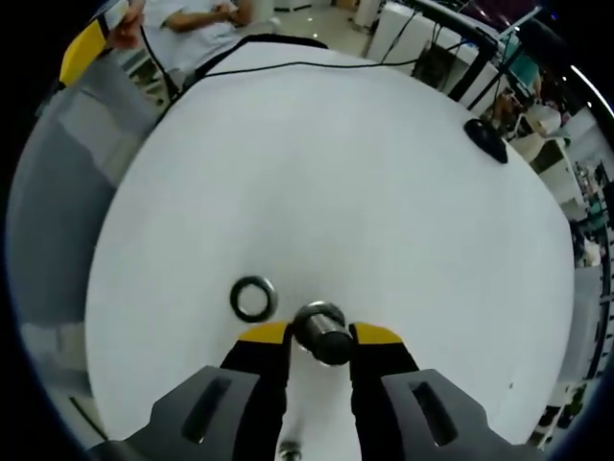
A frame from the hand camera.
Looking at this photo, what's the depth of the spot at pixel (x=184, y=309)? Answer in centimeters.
The camera is 12.8 cm from the spot at pixel (x=184, y=309).
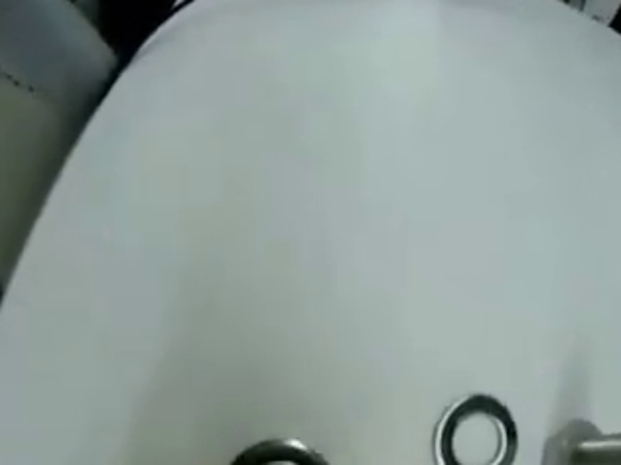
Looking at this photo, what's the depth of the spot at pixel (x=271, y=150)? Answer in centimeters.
The camera is 18.3 cm from the spot at pixel (x=271, y=150).
